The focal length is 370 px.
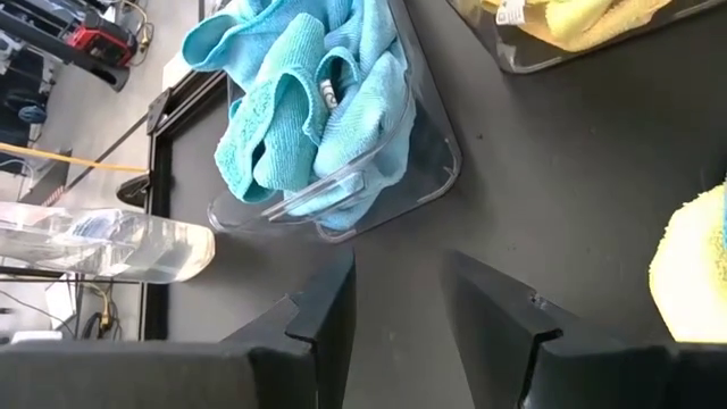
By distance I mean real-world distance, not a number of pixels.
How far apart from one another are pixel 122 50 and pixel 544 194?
4.03 m

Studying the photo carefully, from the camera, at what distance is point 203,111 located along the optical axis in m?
0.53

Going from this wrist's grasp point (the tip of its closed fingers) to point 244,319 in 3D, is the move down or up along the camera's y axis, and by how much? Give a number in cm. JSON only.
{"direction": "down", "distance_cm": 9.4}

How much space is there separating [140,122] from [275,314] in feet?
10.89

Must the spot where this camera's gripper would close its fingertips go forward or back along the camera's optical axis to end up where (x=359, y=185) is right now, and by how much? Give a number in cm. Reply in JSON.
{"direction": "forward", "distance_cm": 12.6}

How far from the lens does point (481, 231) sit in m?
0.26

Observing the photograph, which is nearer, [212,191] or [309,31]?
[309,31]

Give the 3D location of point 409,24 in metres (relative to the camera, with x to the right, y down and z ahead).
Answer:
(0.039, -0.169, 0.337)

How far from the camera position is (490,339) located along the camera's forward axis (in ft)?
0.24

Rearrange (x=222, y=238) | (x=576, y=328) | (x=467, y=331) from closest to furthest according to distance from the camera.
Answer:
(x=576, y=328) → (x=467, y=331) → (x=222, y=238)

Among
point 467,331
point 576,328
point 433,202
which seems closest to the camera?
point 576,328

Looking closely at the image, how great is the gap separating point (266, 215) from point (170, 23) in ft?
11.55

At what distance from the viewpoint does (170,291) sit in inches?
18.12

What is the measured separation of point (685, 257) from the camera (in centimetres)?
17.5

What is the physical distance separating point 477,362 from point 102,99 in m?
4.37

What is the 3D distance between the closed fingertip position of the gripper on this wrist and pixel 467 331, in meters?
0.03

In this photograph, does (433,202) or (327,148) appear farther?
(433,202)

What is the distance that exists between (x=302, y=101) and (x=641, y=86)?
0.21 m

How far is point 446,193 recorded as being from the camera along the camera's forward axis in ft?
0.92

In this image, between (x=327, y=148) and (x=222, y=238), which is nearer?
(x=327, y=148)

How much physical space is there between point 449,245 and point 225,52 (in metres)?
0.23

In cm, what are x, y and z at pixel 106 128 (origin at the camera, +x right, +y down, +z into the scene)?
(-229.9, -70.1, 321.6)

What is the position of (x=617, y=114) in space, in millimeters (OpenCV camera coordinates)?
(157, -59, 228)

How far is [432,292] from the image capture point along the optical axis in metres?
0.27

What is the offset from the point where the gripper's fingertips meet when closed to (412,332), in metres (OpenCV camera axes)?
(0.023, 0.071, 0.157)

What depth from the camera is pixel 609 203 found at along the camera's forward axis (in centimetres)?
21.7

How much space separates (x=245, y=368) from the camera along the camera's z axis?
3.5cm
